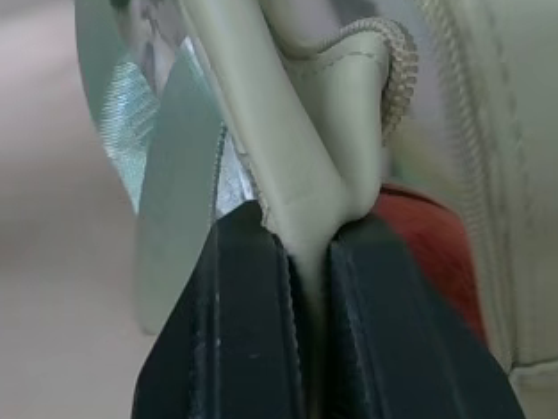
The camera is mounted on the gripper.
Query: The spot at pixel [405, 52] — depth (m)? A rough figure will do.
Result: 0.09 metres.
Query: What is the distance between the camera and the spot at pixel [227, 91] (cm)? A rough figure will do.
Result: 9 centimetres.
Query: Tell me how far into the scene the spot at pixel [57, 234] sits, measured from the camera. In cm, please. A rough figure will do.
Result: 28 centimetres.
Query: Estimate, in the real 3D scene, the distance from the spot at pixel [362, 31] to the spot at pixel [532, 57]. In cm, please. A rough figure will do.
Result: 2 centimetres.
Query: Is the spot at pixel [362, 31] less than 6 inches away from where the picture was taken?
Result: Yes.
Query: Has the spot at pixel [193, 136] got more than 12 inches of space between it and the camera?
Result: No.
